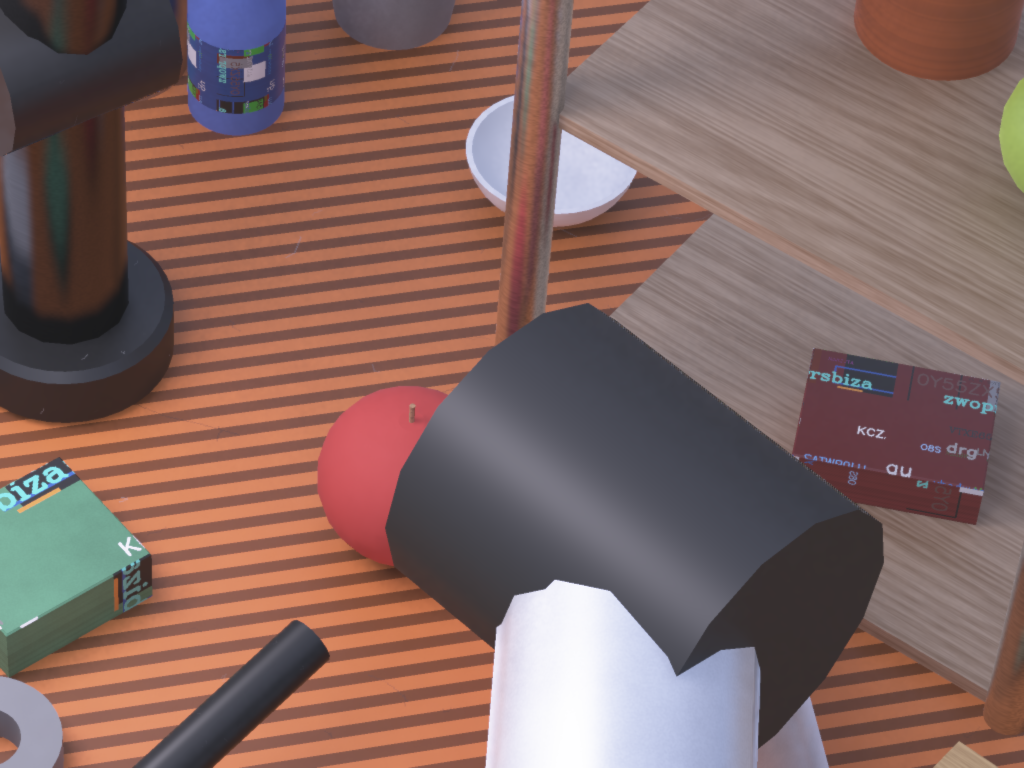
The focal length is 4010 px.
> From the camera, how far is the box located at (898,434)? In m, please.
1.84 m
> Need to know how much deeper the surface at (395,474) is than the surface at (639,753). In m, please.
0.63 m
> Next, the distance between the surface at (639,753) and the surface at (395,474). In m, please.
0.64 m
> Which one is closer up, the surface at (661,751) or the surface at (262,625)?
The surface at (661,751)
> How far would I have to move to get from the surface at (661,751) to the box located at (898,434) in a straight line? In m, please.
0.73 m
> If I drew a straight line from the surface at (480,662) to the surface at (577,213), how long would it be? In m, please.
0.26 m
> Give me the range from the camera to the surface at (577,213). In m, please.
1.93 m
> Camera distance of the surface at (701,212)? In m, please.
1.97 m
